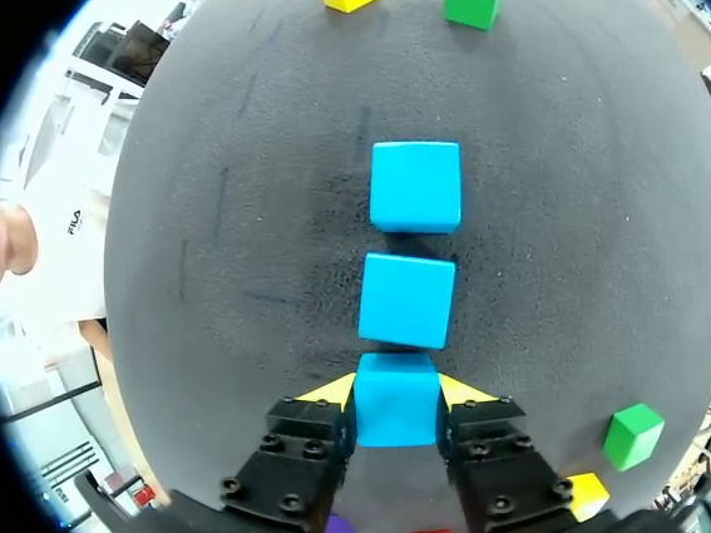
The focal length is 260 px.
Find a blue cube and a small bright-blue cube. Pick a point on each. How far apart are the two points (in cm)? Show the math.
Blue cube: pixel (396, 390), depth: about 8.9 cm
Small bright-blue cube: pixel (415, 187), depth: about 8.7 cm
Gap in the image plane: about 7.2 cm
Depth gap = 8.9 - 8.7 = 0.2 cm
Straight-line distance = sqrt(gap in the image plane^2 + depth gap^2) = sqrt(7.2^2 + 0.2^2) = 7.2 cm
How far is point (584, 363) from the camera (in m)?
0.109
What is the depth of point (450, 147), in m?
0.084
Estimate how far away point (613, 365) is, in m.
0.107
